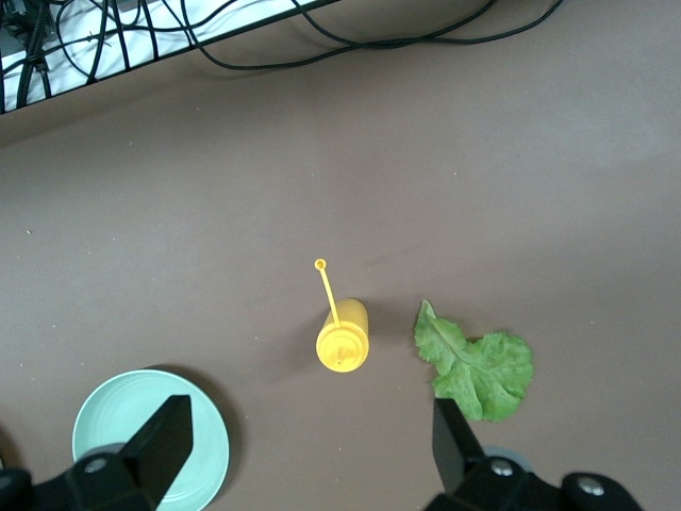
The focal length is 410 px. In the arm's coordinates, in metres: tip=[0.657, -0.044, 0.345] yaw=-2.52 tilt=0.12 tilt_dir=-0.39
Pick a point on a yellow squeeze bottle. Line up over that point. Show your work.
Yellow squeeze bottle: pixel (344, 335)
Going straight down, the gripper lands at: (345, 317)
Gap right in the image: about 0.000 m
Gap up in the image: about -0.011 m
Image right, in the arm's axes = (cos(yaw), sin(yaw)) = (cos(-2.52), sin(-2.52)) = (-0.813, -0.582)
Image up, in the arm's axes = (-sin(yaw), cos(yaw)) = (0.582, -0.813)
Move = gap right * image right + gap up * image up = 0.000 * (-0.813, -0.582) + (-0.011) * (0.582, -0.813) = (-0.006, 0.009) m
Goal = tip + move = (0.657, -0.044) + (-0.006, 0.009) = (0.651, -0.035) m
Distance to move = sqrt((-0.006)^2 + 0.009^2) = 0.011 m
Already lined up (within 0.02 m)? 0.011 < 0.02, so yes
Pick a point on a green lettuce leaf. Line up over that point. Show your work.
Green lettuce leaf: pixel (485, 373)
Going straight down, the gripper lands at: (345, 317)
Gap right in the image: about 0.162 m
Gap up in the image: about -0.085 m
Image right, in the arm's axes = (cos(yaw), sin(yaw)) = (cos(-2.52), sin(-2.52)) = (-0.813, -0.582)
Image up, in the arm's axes = (-sin(yaw), cos(yaw)) = (0.582, -0.813)
Move = gap right * image right + gap up * image up = 0.162 * (-0.813, -0.582) + (-0.085) * (0.582, -0.813) = (-0.181, -0.025) m
Goal = tip + move = (0.657, -0.044) + (-0.181, -0.025) = (0.476, -0.069) m
Distance to move = sqrt((-0.181)^2 + (-0.025)^2) = 0.183 m
Already lined up (within 0.02 m)? 0.183 >= 0.02, so no
